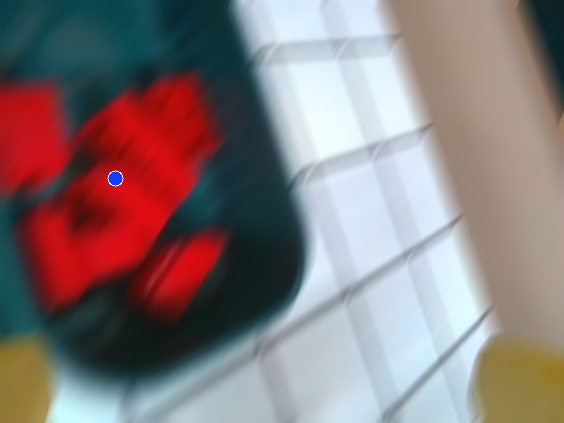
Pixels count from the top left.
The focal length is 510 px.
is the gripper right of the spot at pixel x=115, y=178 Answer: Yes.
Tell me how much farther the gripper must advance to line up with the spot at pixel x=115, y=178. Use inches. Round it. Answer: Approx. 6 inches.
